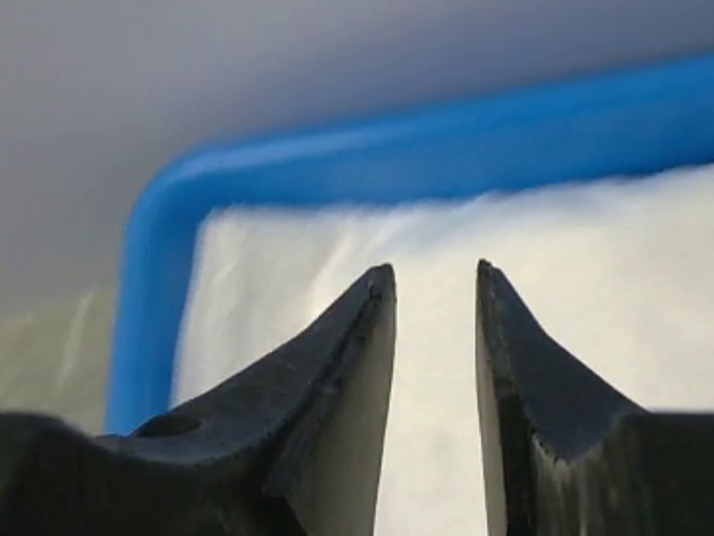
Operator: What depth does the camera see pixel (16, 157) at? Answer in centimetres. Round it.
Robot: 37cm
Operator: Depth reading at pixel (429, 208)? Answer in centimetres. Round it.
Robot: 37cm
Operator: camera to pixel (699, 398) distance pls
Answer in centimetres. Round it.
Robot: 30cm
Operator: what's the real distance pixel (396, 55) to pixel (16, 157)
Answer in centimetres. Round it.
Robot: 18cm
